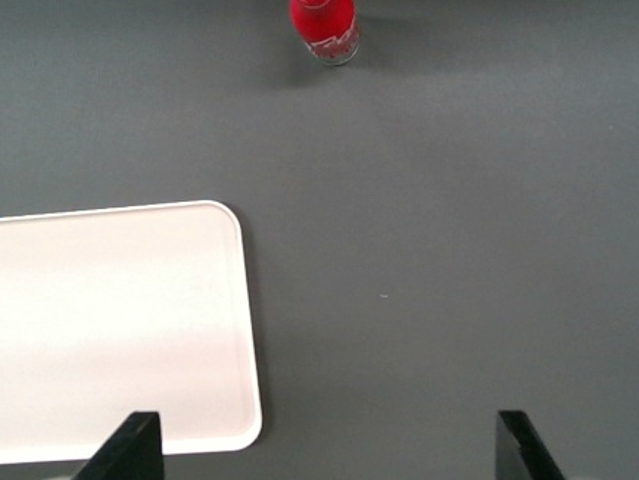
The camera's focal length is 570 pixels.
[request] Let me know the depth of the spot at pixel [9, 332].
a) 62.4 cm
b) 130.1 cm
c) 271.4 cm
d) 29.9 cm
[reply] a
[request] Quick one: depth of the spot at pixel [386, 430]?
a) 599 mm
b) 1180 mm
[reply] a
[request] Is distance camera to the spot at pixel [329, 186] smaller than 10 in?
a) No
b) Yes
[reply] a
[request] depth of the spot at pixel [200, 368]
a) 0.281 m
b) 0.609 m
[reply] b
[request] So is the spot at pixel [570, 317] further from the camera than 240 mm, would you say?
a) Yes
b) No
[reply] a
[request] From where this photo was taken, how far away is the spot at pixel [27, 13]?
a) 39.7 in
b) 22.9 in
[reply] b
